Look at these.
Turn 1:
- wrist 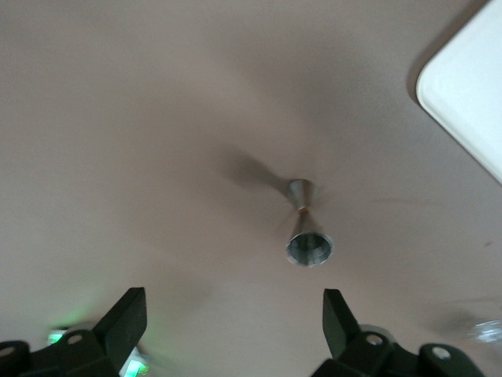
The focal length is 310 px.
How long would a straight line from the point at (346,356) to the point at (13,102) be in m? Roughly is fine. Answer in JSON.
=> {"estimate_m": 0.43}
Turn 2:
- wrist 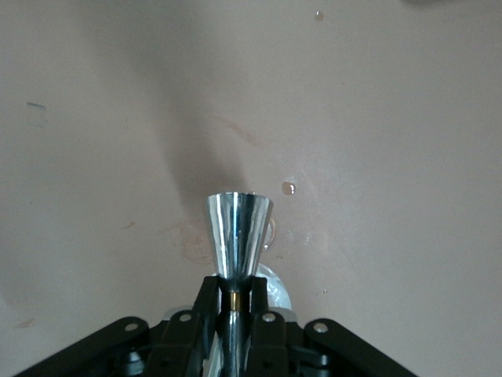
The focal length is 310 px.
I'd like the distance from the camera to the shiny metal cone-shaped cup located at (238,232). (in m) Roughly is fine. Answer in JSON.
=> {"estimate_m": 0.15}
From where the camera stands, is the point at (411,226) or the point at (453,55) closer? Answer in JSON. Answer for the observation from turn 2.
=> {"estimate": "point at (453,55)"}
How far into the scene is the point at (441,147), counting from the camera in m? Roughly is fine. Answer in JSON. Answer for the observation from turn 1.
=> {"estimate_m": 0.38}
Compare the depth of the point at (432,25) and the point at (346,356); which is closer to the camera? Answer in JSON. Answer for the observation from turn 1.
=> {"estimate": "point at (346,356)"}
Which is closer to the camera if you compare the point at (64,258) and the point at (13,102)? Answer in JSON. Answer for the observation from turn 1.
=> {"estimate": "point at (13,102)"}
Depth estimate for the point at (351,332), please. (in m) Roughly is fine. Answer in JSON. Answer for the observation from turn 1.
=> {"estimate_m": 0.11}
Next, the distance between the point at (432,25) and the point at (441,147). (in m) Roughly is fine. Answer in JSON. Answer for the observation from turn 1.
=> {"estimate_m": 0.14}
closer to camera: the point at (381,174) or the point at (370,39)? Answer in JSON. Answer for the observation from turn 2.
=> {"estimate": "point at (370,39)"}
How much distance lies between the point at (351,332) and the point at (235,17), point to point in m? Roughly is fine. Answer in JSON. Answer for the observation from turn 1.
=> {"estimate_m": 0.30}
